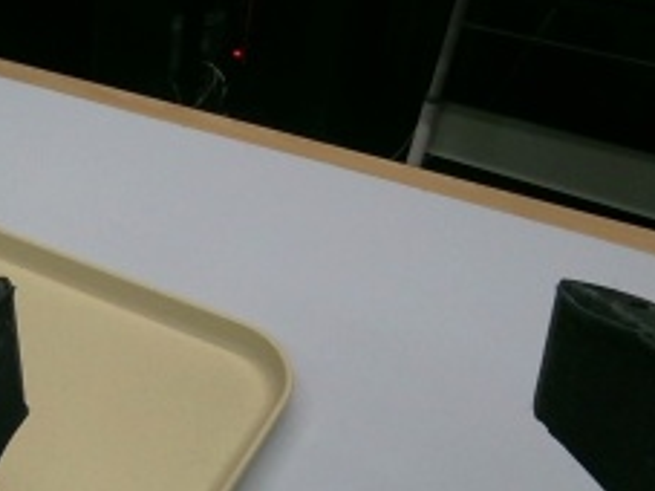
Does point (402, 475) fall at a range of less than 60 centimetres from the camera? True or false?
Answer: true
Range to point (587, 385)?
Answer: 9.5 centimetres
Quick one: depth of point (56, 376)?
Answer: 23.6 centimetres
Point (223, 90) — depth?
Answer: 197.1 centimetres
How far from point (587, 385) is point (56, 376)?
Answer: 20.5 centimetres
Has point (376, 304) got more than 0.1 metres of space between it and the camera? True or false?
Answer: true
